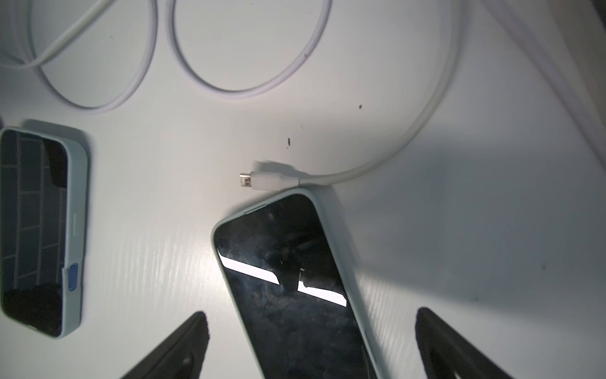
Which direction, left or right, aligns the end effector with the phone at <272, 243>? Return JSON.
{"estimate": "left"}

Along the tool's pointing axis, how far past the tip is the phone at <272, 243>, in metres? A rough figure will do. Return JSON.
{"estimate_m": 0.04}

